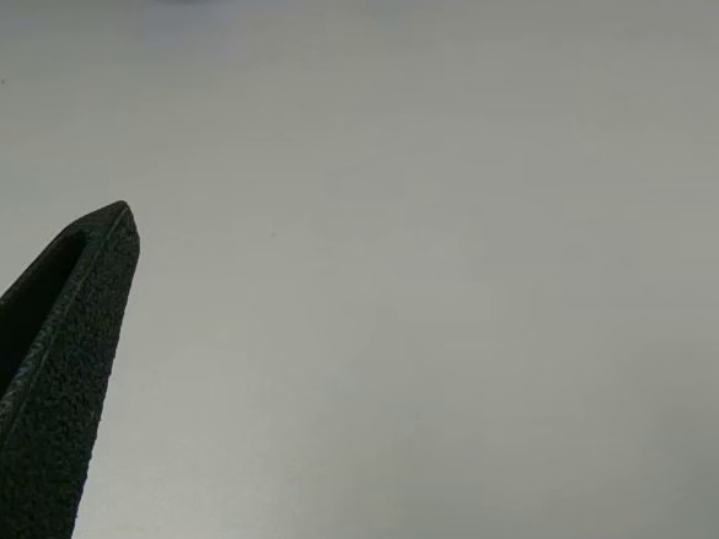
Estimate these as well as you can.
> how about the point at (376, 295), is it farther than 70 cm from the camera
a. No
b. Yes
a. No
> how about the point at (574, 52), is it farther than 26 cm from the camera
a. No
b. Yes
b. Yes
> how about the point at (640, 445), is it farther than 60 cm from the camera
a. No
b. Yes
a. No
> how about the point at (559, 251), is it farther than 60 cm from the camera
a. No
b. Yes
a. No
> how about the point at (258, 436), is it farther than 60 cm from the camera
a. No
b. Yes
a. No
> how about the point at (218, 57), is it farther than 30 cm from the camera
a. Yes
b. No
a. Yes
